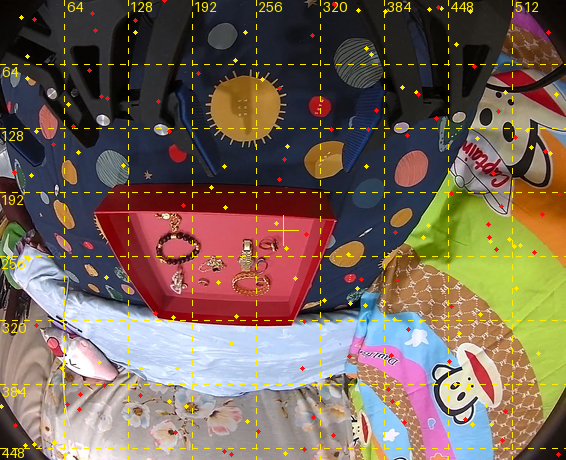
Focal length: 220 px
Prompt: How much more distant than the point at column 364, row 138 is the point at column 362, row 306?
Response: 322mm.

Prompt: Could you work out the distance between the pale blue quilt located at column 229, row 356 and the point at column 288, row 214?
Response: 522mm.

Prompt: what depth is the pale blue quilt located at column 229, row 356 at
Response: 522mm.

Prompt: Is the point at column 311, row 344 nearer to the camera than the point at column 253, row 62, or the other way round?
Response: The point at column 253, row 62.

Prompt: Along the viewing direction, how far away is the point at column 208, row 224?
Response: 246mm.

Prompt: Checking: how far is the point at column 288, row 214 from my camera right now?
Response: 185mm.

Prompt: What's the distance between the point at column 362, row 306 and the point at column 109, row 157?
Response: 484mm.

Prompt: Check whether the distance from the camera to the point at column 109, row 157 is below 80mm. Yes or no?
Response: No.

